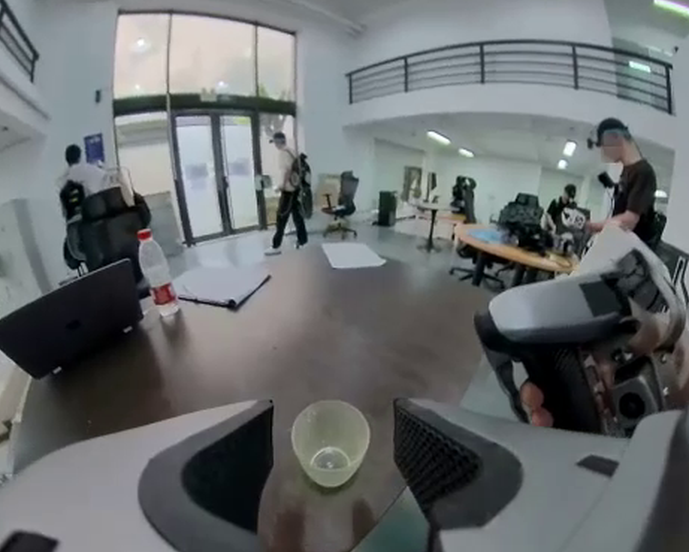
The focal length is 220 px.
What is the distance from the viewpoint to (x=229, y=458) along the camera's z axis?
0.057 meters

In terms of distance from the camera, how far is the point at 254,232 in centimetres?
435.4

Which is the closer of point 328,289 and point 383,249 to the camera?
point 328,289

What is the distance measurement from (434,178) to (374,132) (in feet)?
6.187

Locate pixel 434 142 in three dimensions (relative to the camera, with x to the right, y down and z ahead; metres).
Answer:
(2.326, -3.449, 5.251)

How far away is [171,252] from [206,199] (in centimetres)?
114.2

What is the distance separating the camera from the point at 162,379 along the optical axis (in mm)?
316

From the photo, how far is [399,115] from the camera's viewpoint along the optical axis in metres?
3.954

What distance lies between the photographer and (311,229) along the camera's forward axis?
14.135ft

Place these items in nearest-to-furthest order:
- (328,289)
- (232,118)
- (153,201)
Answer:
1. (328,289)
2. (153,201)
3. (232,118)

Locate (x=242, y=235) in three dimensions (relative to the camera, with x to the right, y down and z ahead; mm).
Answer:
(-1983, -813, 4163)

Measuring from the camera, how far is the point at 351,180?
4030 millimetres

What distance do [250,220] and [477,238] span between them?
4105 millimetres

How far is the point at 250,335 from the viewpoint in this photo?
451mm

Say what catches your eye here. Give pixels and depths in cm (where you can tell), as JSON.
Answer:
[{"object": "cup", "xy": [331, 443]}, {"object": "bottle", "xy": [157, 274], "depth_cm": 45.3}, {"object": "notebook", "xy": [217, 286], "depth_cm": 61.9}]

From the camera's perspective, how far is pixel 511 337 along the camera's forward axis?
8.6cm

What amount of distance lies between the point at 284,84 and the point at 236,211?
2798 millimetres

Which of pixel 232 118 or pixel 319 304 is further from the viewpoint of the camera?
pixel 232 118
